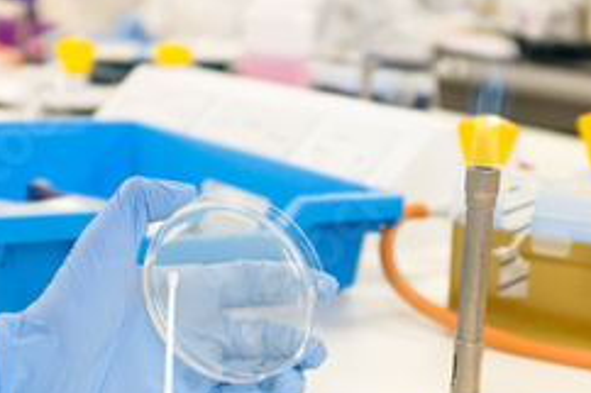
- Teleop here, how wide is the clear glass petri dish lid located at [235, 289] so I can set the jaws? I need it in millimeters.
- 92 millimeters.
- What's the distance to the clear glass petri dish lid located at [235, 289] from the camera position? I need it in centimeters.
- 84.3 centimeters.
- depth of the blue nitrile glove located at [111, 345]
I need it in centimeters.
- 86.8 centimeters.
